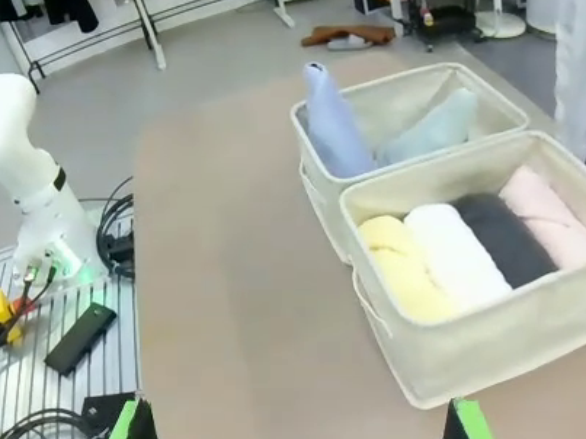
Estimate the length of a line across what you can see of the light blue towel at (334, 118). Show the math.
Real size ≈ 6.7 cm
Edge pixels: (308, 132), (351, 111)
Size in pixels = √((351 − 308)² + (132 − 111)²) = 48 px
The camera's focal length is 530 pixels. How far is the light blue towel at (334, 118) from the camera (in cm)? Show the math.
Distance from the camera = focal length × real size / size in pixels = 530 × 6.7 / 48 = 74.0 cm
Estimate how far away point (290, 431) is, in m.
0.550
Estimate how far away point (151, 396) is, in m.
0.622
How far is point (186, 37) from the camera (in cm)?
388.8
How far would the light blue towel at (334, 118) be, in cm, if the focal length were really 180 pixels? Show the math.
Distance from the camera = focal length × real size / size in pixels = 180 × 6.7 / 48 = 25.1 cm
